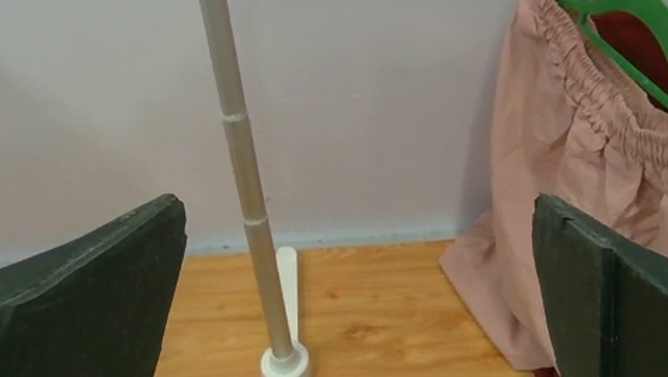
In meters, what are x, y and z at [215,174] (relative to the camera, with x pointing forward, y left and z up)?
(0.847, 0.161, 0.021)

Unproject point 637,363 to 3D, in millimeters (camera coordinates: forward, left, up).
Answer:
(87, -44, -25)

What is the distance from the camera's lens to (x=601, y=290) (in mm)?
101

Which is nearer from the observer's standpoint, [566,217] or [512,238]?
[566,217]

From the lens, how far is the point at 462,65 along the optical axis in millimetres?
729

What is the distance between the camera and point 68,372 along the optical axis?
0.329ft

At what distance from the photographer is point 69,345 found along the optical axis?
0.100m

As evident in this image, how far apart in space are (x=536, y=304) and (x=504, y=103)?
21.7cm

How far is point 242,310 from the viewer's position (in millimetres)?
828

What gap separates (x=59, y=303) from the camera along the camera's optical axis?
9.6 cm

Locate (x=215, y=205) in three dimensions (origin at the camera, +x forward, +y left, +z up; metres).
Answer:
(0.885, 0.167, -0.022)

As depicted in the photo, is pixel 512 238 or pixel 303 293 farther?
pixel 303 293

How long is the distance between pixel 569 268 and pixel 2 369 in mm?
96

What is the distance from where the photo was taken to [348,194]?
86.6 cm

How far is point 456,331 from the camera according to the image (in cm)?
75.9

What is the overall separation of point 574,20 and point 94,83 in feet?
1.856

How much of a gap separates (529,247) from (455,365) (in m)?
0.183

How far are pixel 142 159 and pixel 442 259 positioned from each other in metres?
0.429

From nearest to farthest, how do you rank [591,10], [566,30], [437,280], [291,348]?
[591,10]
[566,30]
[291,348]
[437,280]

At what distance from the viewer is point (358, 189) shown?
86.1cm

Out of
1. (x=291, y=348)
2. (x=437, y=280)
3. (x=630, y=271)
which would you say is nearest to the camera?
(x=630, y=271)

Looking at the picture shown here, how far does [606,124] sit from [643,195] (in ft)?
0.229
